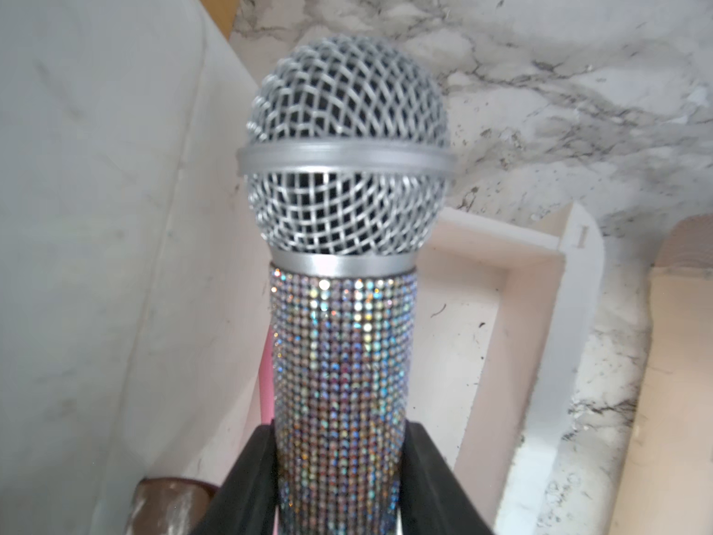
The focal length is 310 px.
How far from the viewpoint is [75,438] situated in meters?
0.06

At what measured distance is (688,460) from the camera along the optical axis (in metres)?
0.16

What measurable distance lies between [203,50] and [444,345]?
19.0 centimetres

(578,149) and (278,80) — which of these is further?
(578,149)

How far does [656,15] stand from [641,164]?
87mm

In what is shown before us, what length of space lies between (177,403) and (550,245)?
0.15 m

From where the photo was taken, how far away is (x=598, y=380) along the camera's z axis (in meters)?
0.20

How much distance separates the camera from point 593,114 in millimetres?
206

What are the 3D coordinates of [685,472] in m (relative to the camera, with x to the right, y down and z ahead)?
(0.152, 0.089, 0.158)

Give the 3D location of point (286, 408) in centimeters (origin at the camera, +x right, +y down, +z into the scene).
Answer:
(-1.8, 3.3, 7.6)

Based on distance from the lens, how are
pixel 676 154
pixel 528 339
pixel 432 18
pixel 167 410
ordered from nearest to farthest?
pixel 167 410 < pixel 528 339 < pixel 676 154 < pixel 432 18

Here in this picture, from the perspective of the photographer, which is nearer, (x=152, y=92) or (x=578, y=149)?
(x=152, y=92)

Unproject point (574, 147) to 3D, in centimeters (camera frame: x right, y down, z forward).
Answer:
(13.5, -7.0, 20.6)

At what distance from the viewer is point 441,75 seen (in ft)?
0.73

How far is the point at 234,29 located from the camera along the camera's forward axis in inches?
9.76

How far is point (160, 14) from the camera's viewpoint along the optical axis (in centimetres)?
6.3

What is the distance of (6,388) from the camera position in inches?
1.87

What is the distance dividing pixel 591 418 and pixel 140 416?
9.08 inches

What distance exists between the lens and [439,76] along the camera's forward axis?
222mm

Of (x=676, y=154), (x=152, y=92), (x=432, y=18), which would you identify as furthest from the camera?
(x=432, y=18)

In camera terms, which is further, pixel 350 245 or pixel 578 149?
pixel 578 149

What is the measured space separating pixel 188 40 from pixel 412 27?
208 millimetres

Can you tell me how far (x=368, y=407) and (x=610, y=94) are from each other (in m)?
0.24
